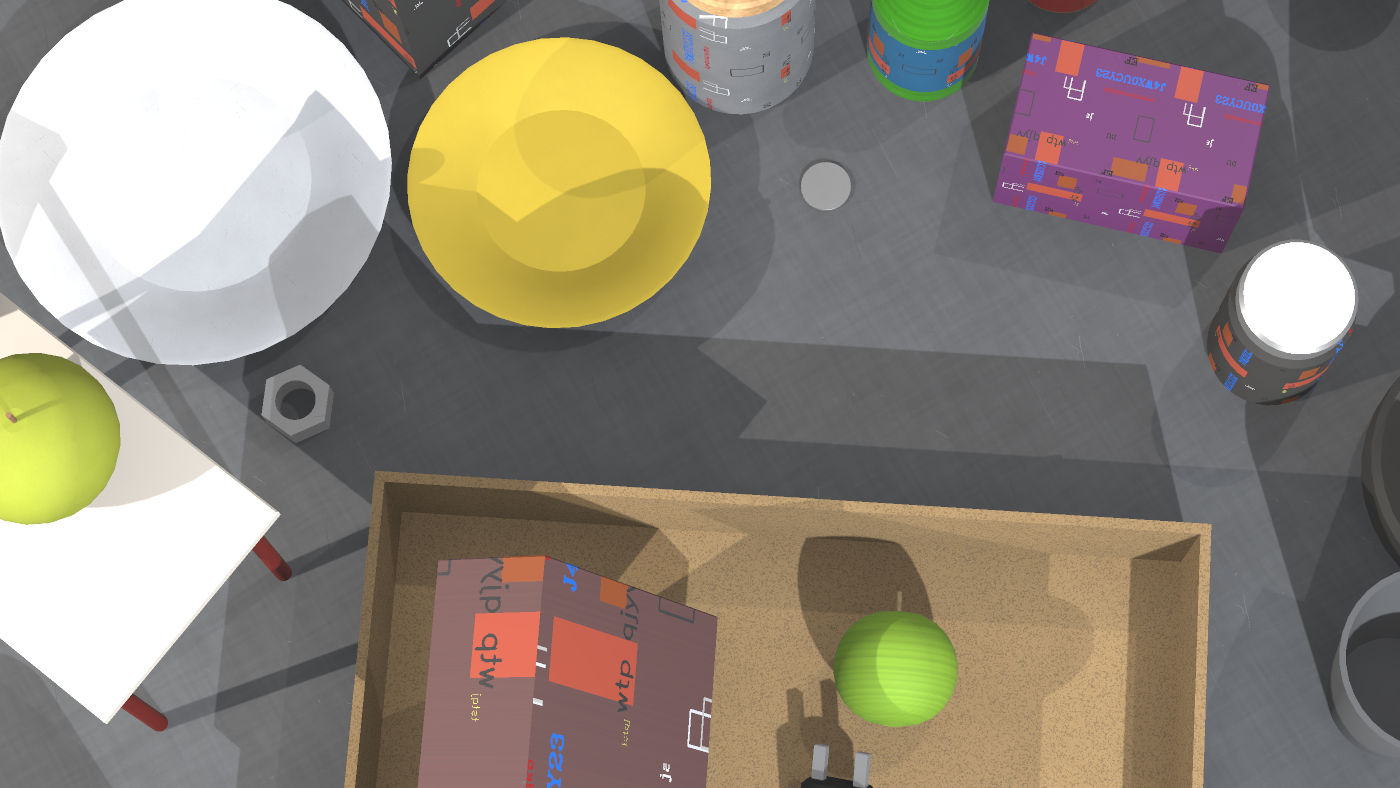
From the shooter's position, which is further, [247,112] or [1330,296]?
[247,112]

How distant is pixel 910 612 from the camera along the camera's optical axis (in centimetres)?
153.4

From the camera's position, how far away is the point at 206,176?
1.595 m

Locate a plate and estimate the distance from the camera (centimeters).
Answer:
(193,177), 159.5 centimeters

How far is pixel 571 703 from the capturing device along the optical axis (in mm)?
1390

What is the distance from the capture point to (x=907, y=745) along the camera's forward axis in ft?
4.981

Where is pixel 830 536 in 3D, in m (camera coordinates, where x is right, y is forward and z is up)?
(0.065, 1.537, -0.071)

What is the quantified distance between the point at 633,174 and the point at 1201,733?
0.409m

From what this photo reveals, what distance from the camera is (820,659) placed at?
1529 millimetres

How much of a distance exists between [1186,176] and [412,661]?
17.69 inches

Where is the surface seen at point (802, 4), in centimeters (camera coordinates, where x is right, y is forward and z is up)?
(4.9, 148.8, 18.7)

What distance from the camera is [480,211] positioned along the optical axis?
1.587 metres

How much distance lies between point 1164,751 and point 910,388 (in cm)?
22.1

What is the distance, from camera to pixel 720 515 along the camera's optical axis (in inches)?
59.24

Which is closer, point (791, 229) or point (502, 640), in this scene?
point (502, 640)

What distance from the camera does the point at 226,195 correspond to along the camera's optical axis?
1.593m

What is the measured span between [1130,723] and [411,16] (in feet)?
1.632

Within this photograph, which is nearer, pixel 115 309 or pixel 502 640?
pixel 502 640
